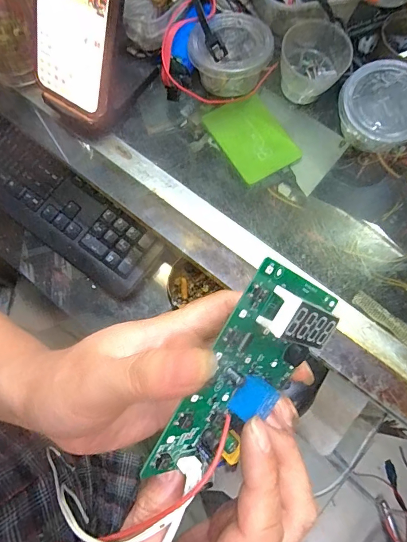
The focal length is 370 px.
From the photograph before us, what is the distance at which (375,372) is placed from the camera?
30.7 centimetres

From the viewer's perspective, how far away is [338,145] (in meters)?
0.410

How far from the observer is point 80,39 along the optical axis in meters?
0.314

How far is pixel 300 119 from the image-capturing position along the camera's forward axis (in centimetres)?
41.9

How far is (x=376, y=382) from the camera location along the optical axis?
1.003 ft

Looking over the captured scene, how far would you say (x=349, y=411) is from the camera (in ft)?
1.348

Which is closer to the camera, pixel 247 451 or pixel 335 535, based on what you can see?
pixel 247 451

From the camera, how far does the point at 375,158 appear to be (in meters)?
0.442

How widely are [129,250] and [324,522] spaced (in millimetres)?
1018

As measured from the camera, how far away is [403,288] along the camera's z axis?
32.5cm

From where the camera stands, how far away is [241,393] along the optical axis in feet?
0.623

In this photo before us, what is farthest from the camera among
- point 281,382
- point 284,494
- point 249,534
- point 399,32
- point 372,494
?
point 372,494

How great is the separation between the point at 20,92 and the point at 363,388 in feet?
1.430

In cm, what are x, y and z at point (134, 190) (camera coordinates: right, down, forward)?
(-6.5, -7.6, 35.3)

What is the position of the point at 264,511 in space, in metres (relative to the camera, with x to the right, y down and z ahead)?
(0.026, 0.104, 0.162)

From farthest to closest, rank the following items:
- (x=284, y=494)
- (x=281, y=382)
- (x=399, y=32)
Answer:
(x=399, y=32), (x=281, y=382), (x=284, y=494)

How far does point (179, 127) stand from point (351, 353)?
284mm

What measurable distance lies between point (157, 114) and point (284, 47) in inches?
5.51

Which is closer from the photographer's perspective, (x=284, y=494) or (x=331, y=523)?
(x=284, y=494)

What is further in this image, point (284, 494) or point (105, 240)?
point (105, 240)

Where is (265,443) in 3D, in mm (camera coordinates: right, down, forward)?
(28, 79, 172)

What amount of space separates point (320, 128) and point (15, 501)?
455 millimetres

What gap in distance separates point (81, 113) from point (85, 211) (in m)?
0.133
